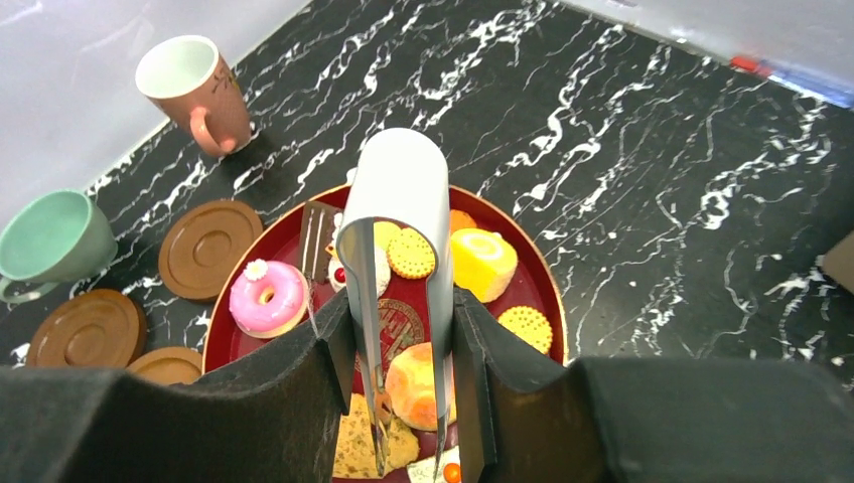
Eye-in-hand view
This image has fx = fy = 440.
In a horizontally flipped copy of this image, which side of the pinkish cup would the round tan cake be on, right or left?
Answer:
left
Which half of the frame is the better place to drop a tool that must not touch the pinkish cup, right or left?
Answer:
right
